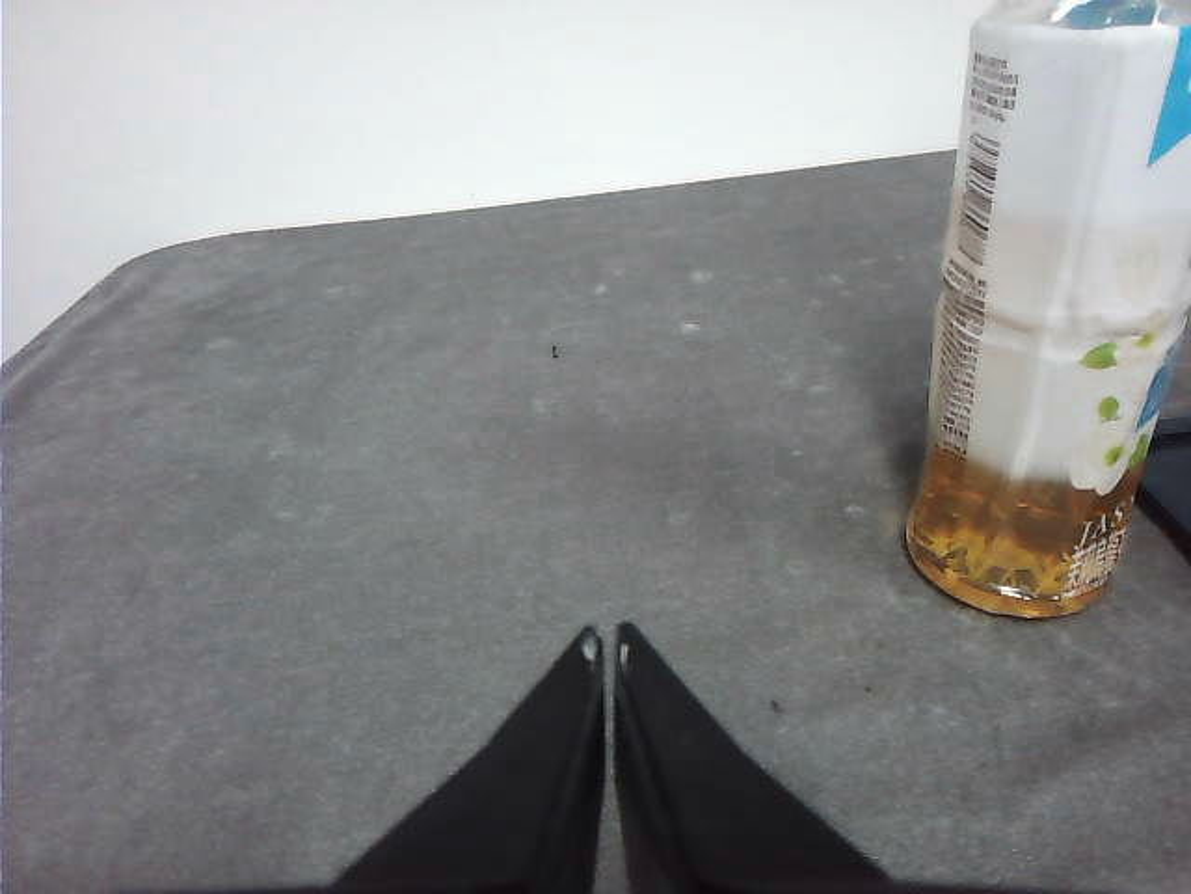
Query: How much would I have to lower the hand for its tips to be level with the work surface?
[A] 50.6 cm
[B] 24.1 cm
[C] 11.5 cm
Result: [C]
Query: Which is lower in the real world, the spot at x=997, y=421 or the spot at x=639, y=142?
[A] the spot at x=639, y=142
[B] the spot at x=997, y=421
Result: [A]
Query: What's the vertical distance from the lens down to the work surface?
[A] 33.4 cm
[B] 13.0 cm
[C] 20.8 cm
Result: [C]
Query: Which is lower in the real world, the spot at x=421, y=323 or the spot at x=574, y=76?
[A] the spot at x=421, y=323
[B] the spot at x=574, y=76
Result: [A]
